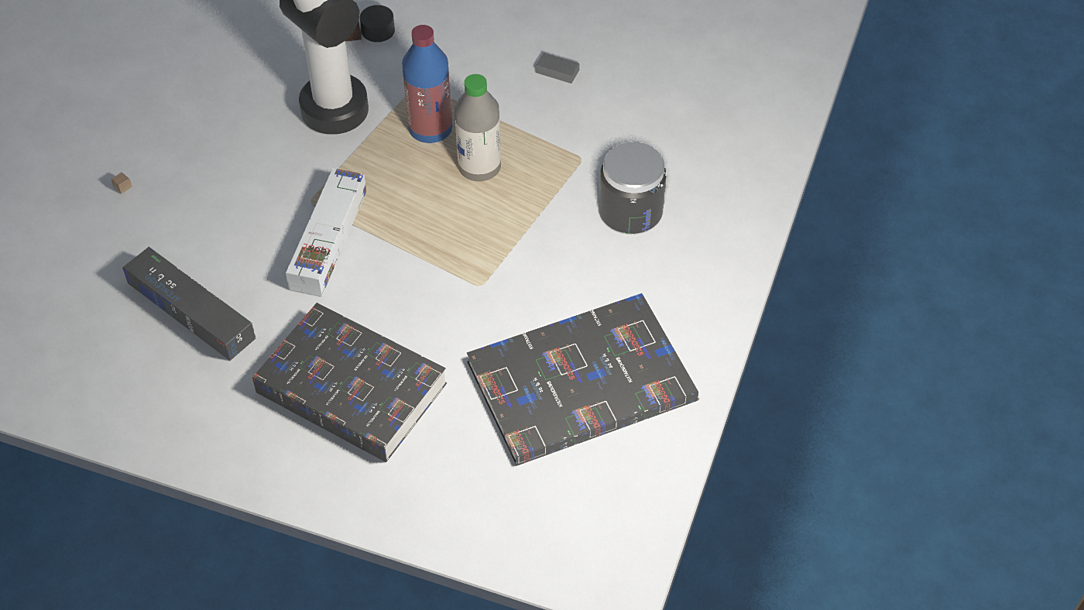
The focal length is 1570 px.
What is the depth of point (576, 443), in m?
1.94
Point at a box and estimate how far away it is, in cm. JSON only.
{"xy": [326, 232], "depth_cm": 208.8}
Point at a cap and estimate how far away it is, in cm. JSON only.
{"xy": [377, 23], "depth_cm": 234.3}
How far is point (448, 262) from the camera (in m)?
2.11
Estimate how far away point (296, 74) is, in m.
2.32
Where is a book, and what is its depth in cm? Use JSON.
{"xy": [351, 381], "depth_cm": 195.2}
